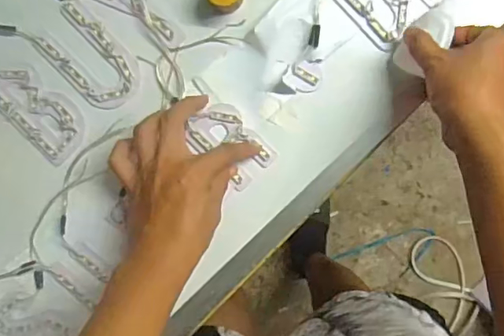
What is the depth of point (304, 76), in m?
0.50
